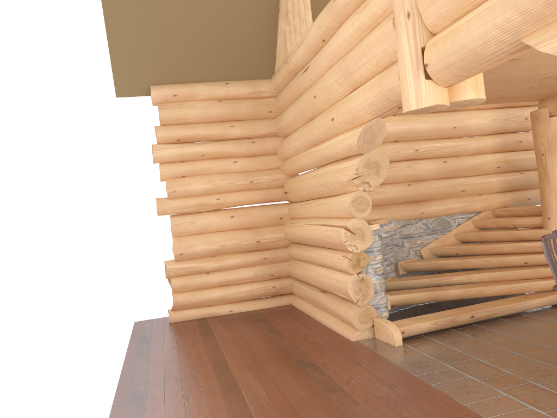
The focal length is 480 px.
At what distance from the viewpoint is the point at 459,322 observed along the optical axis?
6410 millimetres

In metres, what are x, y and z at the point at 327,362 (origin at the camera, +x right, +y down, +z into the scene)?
(0.58, 1.80, 5.66)

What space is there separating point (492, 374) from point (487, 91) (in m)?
3.42

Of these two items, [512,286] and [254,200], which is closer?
[512,286]

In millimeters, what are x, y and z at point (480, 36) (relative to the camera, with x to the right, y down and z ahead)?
(1432, -1227, 3427)

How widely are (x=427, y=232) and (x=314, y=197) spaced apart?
6.65 ft

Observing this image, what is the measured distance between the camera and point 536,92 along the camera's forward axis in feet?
21.4

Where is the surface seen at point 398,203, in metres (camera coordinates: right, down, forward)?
(2.02, -0.09, 8.07)

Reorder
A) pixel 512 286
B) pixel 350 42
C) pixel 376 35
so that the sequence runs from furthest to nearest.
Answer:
pixel 512 286 → pixel 350 42 → pixel 376 35

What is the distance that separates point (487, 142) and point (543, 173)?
132 cm

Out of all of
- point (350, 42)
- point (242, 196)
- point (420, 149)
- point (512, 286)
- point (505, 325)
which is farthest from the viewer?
point (242, 196)

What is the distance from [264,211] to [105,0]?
452 cm

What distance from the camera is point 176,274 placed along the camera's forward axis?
8.93m

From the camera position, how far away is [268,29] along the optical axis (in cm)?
879

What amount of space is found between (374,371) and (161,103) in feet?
20.1

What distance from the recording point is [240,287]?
30.1 feet

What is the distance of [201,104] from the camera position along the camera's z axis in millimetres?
9001

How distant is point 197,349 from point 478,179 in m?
5.42

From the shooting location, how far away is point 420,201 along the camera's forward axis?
816 cm

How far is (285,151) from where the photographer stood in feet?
28.8

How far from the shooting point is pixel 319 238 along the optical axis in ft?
23.7

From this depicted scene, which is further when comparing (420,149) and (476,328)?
(420,149)

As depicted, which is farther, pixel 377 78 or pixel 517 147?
pixel 517 147
